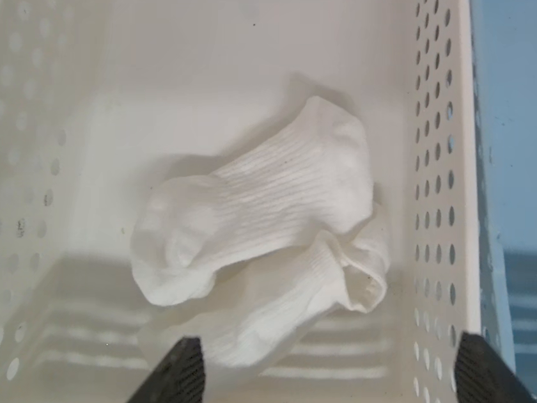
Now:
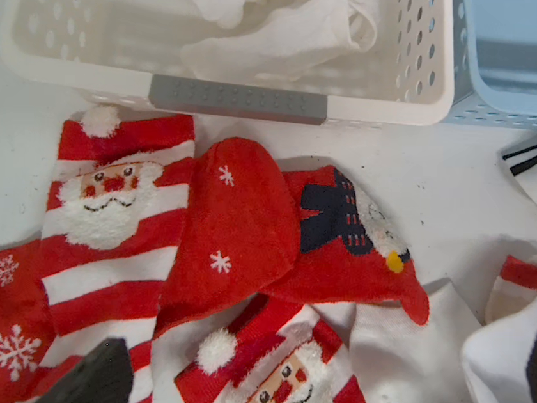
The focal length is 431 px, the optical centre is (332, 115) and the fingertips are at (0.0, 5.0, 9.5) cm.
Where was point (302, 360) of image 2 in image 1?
out of view
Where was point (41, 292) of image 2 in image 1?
out of view
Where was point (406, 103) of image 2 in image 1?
out of view
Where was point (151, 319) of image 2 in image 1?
out of view
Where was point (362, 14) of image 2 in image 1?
[363, 271]
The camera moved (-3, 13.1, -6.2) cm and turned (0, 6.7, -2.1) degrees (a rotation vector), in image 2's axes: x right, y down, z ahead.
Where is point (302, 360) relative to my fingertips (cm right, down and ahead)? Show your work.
In image 1: out of view, so can't triangulate
Depth: about 23.4 cm
Right of the camera: about -1.6 cm
Down from the camera: about 12.5 cm
Offset = (right, down, depth) - fingertips = (-1.6, 12.5, 23.4) - (0.0, 5.0, 9.5) = (-1.6, 7.5, 13.9) cm
Would closing now pinch that exact spot? no
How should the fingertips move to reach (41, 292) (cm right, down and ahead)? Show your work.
In image 1: out of view, so can't triangulate
Depth: about 21.7 cm
Right of the camera: about -14.7 cm
Down from the camera: about 8.3 cm
Offset = (right, down, depth) - fingertips = (-14.7, 8.3, 21.7) - (0.0, 5.0, 9.5) = (-14.7, 3.3, 12.2) cm
Would closing now pinch that exact spot? no
